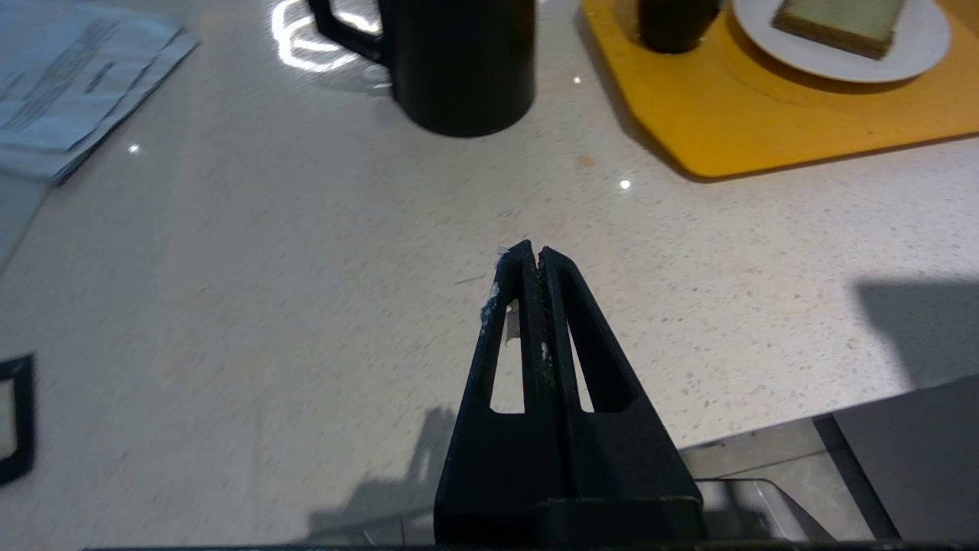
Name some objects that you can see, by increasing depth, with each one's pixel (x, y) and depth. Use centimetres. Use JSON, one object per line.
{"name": "black mug", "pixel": [456, 67], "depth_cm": 38.8}
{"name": "white paper", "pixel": [55, 167], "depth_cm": 41.9}
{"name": "yellow tray", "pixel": [724, 106], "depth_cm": 46.5}
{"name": "white plate", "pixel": [922, 35], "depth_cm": 48.9}
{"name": "white paper", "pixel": [64, 68], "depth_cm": 49.2}

